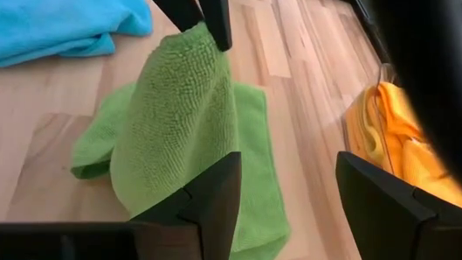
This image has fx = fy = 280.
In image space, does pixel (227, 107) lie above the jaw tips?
Yes
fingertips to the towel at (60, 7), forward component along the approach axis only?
264 millimetres
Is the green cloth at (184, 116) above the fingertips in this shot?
Yes
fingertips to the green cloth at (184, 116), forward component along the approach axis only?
33 millimetres
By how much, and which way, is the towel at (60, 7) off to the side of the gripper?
Left: 258 millimetres
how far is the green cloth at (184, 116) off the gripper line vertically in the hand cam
Up: 6 millimetres
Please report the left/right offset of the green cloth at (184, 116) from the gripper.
Left: 50 millimetres
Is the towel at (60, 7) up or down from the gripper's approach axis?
Up
